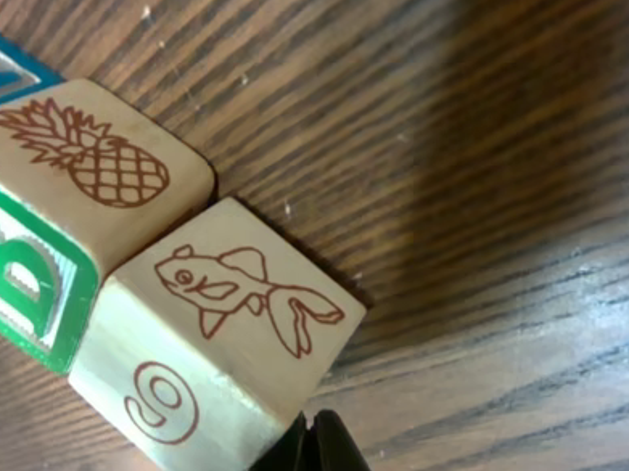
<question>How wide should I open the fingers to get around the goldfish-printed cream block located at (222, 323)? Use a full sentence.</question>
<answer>Edge to edge, the goldfish-printed cream block located at (222, 323) spans 3.2 cm.</answer>
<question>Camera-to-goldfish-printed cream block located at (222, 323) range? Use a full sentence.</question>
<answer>Along the camera's viewing axis, the goldfish-printed cream block located at (222, 323) is 7.5 cm out.</answer>
